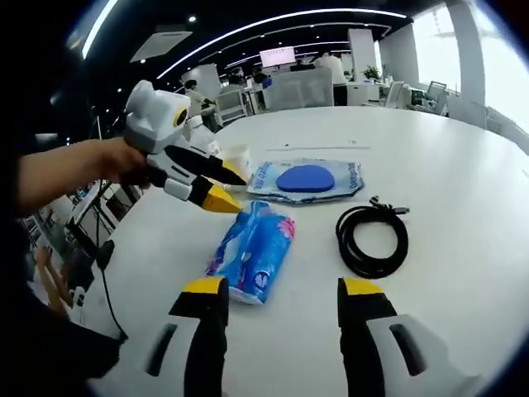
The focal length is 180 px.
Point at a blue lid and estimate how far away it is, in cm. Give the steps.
Pixel: (309, 178)
Edge pixels: (277, 178), (333, 178)
Span in pixels = 333 - 277 = 56 px
Physical span ≈ 11.0 cm
Depth = focal length · physical span / span in pixels = 180 · 11.0 / 56 = 35.4 cm
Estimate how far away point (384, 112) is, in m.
0.686
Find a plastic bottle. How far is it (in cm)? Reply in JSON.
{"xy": [202, 140], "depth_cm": 33.0}
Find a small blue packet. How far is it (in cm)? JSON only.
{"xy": [250, 254], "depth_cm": 21.0}
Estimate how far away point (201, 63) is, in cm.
380.7
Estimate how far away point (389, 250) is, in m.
0.194
